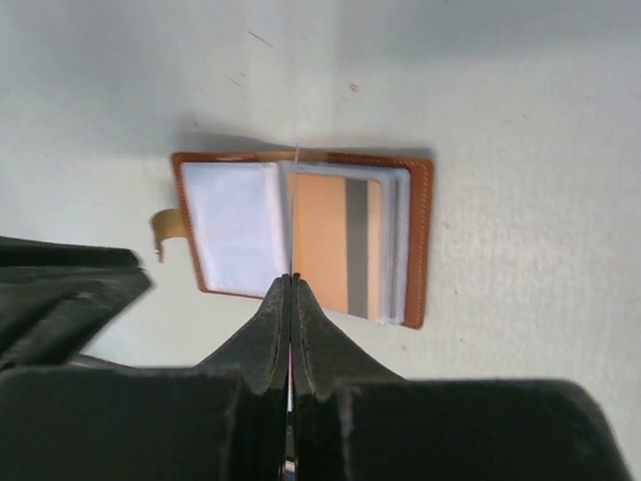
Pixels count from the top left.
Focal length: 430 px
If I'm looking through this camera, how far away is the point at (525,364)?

About 25.2 centimeters from the camera.

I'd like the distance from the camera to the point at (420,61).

The camera is 20.5 centimeters from the point at (420,61).

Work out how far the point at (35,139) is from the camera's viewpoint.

The point at (35,139) sits about 32.7 centimeters away.

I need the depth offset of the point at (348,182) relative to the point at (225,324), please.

Something like -10.7 centimeters.

